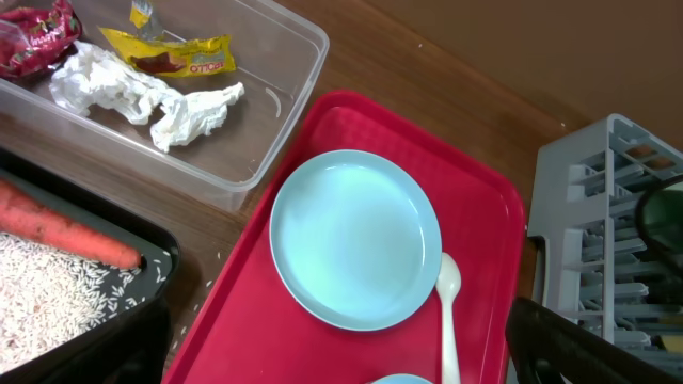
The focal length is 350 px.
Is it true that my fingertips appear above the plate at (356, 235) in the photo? no
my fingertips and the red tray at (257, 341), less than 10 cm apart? no
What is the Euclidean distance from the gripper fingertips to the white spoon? 31.1 cm
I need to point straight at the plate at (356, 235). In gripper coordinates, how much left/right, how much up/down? 1.6 cm to the right, 13.0 cm down
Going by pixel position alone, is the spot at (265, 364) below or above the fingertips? below
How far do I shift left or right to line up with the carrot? 23.7 cm to the left
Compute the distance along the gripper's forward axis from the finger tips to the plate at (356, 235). 24.1 cm
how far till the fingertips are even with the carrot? 15.3 cm
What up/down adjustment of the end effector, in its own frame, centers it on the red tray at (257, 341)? 18.0 cm down
